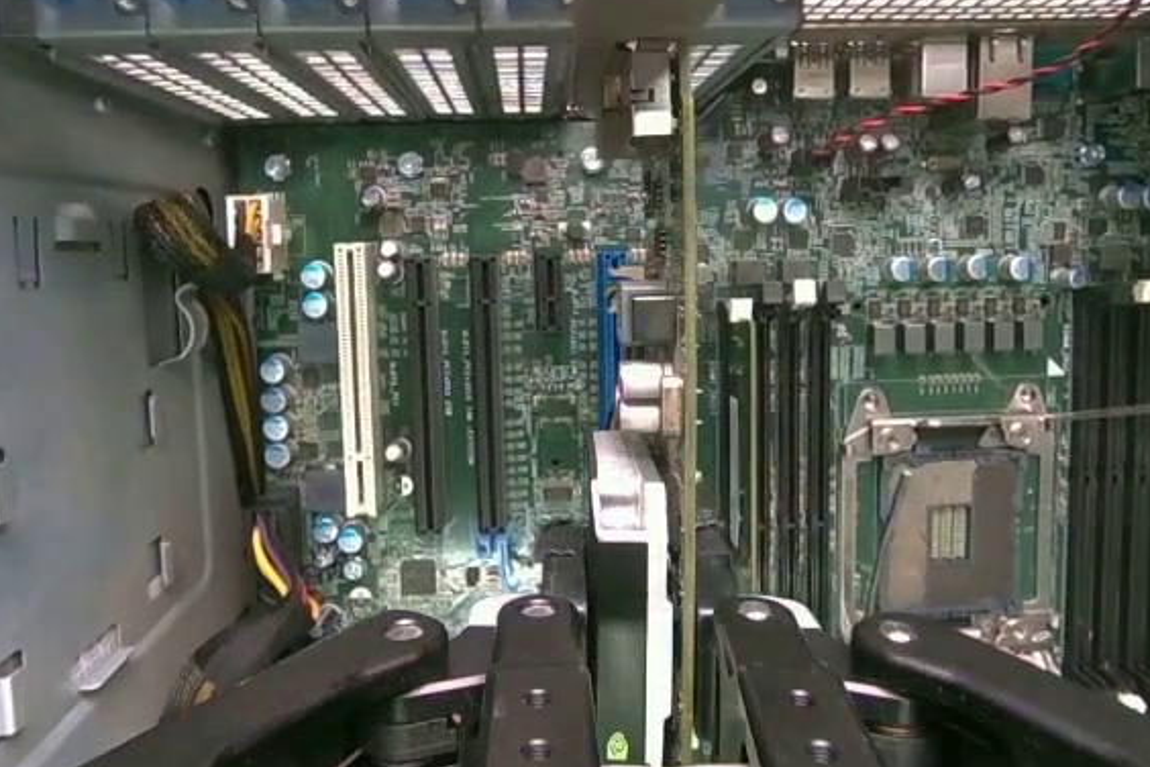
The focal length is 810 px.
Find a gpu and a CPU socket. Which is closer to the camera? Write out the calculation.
Gpu: pixel (629, 523), depth ≈ 12.4 cm
CPU socket: pixel (941, 523), depth ≈ 27.6 cm
Depths: 12.4 < 27.6
Answer: gpu
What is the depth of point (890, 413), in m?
0.273
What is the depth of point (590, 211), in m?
0.262
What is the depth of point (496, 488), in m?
0.261
